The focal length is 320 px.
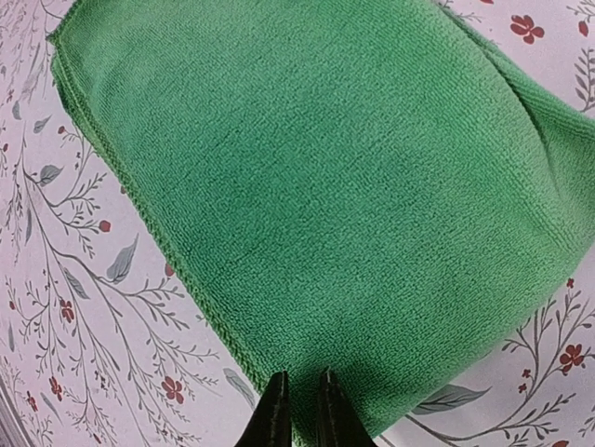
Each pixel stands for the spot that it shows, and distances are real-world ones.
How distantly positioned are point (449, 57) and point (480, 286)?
0.072 meters

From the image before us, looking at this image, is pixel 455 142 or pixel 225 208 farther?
pixel 225 208

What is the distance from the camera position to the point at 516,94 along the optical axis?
0.270 feet

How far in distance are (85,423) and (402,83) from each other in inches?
10.34

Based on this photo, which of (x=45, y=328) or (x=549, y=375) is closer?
(x=549, y=375)

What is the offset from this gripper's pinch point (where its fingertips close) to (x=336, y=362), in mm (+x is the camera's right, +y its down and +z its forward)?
(11, -5, 6)

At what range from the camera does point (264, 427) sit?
0.062 m

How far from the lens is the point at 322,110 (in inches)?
4.12

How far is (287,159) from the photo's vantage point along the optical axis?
0.108 meters

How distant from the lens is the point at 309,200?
0.105 m

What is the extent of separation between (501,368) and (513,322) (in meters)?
0.031

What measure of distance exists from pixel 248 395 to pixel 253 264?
0.204 feet

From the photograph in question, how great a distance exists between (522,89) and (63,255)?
237 millimetres

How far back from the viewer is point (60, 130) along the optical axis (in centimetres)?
16.1

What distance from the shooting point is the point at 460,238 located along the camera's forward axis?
3.56 inches

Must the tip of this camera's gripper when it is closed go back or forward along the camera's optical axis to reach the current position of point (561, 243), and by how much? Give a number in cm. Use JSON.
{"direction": "back", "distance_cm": 1.8}

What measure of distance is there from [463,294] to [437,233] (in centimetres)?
2.1

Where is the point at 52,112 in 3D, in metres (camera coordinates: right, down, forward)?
(-0.173, -0.076, 0.167)

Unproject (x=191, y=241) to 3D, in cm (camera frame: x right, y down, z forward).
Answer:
(-4.1, 0.8, 11.6)

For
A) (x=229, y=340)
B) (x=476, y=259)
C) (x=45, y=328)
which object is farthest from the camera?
(x=45, y=328)

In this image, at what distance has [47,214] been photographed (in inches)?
6.36

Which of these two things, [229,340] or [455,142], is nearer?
[455,142]

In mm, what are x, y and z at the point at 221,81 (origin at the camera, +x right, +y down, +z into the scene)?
(-31, -55, 115)

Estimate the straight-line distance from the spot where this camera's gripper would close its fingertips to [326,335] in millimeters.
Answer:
18

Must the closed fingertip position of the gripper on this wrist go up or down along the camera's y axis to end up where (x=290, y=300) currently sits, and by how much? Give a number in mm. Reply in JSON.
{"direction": "up", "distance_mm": 26}

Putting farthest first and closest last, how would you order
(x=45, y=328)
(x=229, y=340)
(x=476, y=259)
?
(x=45, y=328) > (x=229, y=340) > (x=476, y=259)

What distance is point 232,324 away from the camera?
11.1 centimetres
